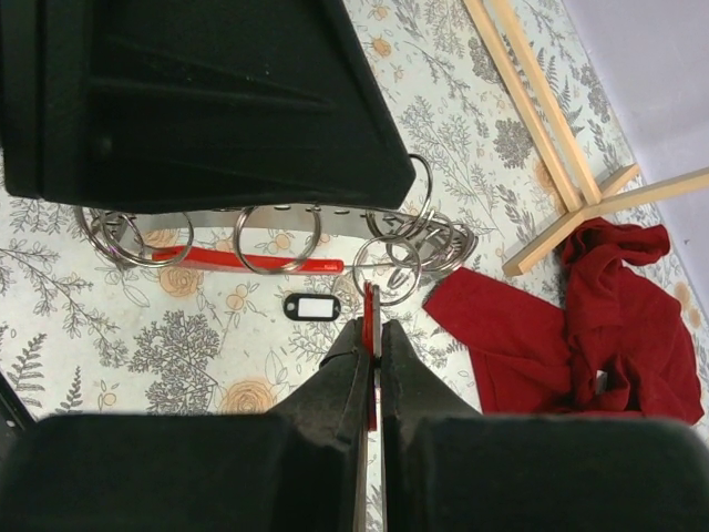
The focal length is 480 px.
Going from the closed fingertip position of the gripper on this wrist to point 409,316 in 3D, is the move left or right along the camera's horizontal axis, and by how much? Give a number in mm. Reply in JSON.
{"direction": "right", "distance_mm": 43}

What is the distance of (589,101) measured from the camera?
0.604 meters

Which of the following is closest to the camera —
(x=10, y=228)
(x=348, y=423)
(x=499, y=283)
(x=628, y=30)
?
(x=348, y=423)

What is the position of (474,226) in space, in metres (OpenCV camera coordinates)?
(0.122, -0.040, 0.478)

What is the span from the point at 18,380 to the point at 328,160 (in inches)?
11.04

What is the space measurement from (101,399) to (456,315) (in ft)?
0.954

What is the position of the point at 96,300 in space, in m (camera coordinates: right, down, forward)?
(-0.167, 0.023, 0.317)

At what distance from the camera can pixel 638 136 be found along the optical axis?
63.6 centimetres

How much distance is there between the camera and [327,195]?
4.66 inches

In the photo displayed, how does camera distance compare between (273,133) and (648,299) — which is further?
(648,299)

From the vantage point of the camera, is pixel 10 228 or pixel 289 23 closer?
pixel 289 23

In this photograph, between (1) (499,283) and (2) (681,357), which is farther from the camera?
(2) (681,357)

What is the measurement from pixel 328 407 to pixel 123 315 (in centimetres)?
28.4

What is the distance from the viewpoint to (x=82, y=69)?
71 millimetres

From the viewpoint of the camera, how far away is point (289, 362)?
369mm

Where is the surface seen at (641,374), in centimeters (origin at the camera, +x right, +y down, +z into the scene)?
(30.3, 11.4, 48.5)

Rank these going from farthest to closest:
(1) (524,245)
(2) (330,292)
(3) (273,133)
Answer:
(1) (524,245) > (2) (330,292) > (3) (273,133)

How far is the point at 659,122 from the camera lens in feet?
2.006

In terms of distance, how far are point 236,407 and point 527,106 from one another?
430 mm

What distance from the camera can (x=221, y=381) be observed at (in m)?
0.345

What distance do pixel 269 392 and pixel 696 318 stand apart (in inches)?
24.38

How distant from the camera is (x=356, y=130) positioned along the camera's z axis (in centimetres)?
10.9

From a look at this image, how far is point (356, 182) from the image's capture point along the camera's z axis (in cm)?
11.9

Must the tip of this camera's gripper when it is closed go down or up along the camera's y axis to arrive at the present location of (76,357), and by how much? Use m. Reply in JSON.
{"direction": "down", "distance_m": 0.038}

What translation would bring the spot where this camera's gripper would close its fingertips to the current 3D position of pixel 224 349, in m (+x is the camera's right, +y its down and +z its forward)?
(-0.100, 0.040, 0.200)

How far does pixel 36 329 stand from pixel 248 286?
0.441ft

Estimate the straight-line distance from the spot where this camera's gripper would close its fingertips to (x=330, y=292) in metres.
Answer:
0.247
